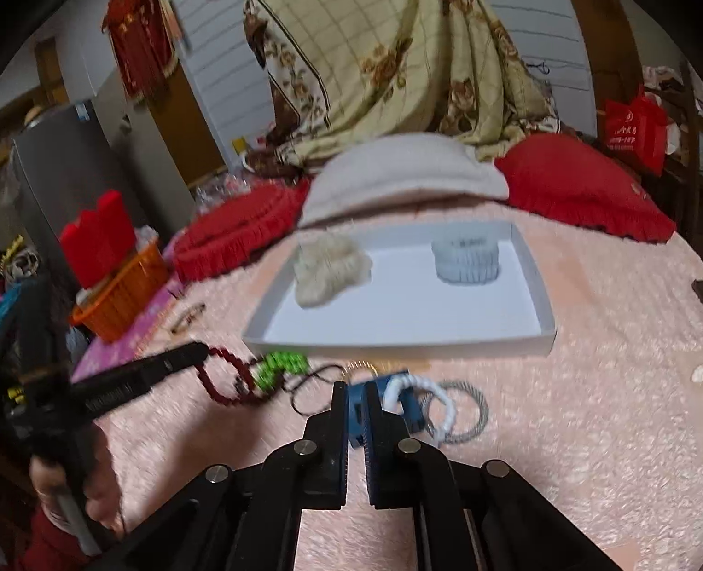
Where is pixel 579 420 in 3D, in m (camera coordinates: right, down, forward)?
(0.190, 0.103, 0.156)

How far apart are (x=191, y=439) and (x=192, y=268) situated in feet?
1.340

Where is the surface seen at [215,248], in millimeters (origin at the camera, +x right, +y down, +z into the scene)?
(-266, -78, 511)

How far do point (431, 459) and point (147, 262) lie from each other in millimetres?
765

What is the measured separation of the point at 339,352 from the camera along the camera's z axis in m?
0.276

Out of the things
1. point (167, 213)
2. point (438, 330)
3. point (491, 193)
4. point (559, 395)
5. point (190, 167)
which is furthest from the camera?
point (167, 213)

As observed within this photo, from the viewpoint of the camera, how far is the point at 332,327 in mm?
327

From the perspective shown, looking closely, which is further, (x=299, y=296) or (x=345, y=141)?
(x=345, y=141)

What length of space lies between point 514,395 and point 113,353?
0.745m

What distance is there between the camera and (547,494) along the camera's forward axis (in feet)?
0.410

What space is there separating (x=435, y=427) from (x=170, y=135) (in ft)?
5.670

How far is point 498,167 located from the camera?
1.675 feet

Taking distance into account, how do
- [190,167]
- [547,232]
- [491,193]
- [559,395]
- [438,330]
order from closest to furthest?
[559,395] → [438,330] → [547,232] → [491,193] → [190,167]

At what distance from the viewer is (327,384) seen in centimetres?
26.8

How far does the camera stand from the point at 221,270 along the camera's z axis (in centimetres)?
55.4

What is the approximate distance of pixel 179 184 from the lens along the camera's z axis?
137.9 centimetres

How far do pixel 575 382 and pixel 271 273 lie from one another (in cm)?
44.3

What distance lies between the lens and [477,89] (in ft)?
2.416

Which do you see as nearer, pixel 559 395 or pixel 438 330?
pixel 559 395

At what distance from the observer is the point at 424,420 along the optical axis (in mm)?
195

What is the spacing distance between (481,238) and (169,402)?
45.0 centimetres

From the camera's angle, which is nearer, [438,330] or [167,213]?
[438,330]

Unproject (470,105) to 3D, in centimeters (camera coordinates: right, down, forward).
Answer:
(40.2, -63.2, 77.2)
